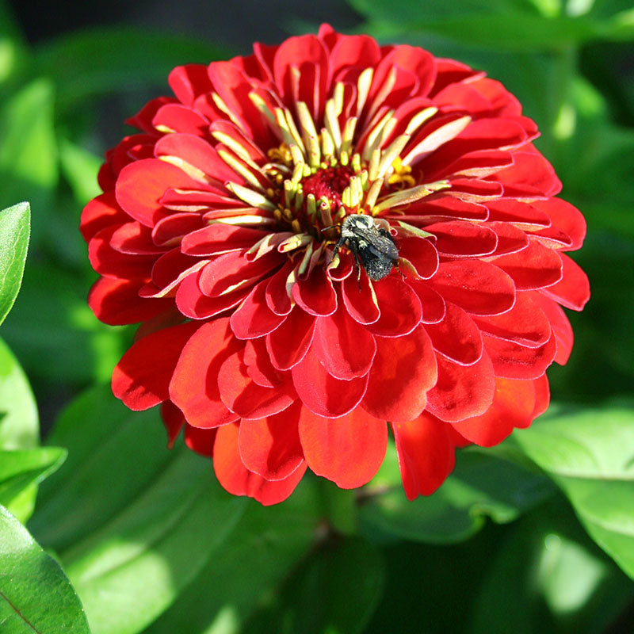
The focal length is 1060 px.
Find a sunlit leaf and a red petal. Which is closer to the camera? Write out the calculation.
Sunlit leaf: pixel (451, 499), depth ≈ 26.5 cm
Red petal: pixel (204, 375), depth ≈ 19.5 cm
Compare the depths: 19.5 < 26.5
Closer to the camera: red petal
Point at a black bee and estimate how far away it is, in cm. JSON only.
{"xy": [368, 246], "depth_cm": 19.8}
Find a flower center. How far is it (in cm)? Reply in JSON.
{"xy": [328, 185], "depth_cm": 22.3}
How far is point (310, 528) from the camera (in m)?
0.27
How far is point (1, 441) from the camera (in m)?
0.23
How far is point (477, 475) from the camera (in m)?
0.27
